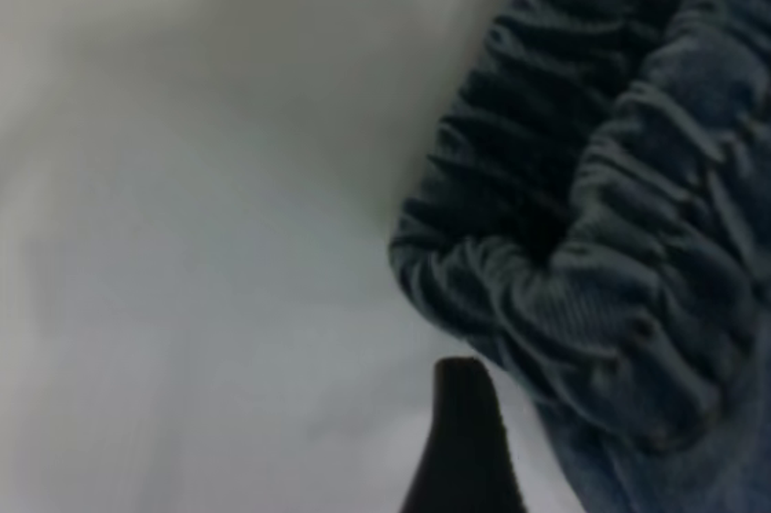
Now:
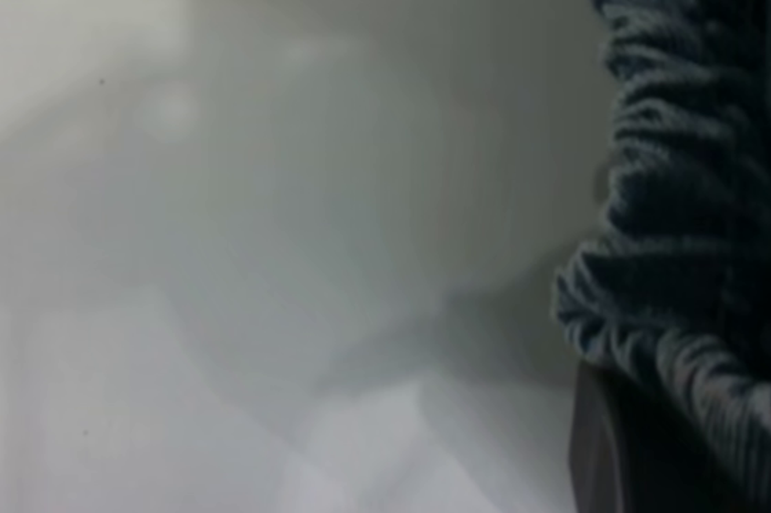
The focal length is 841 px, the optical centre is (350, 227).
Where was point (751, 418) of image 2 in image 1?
on the gripper
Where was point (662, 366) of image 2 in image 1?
on the gripper
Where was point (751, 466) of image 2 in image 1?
on the gripper
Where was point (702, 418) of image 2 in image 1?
on the gripper
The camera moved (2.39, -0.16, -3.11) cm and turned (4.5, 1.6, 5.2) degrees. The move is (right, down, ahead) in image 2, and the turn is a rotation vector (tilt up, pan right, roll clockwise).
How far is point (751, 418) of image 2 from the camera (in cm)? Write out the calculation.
Match in image 1: it moves with the camera, so can't triangulate
Estimated depth ≈ 10.5 cm
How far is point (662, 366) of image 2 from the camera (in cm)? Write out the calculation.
Match in image 1: it moves with the camera, so can't triangulate
Estimated depth ≈ 11.8 cm
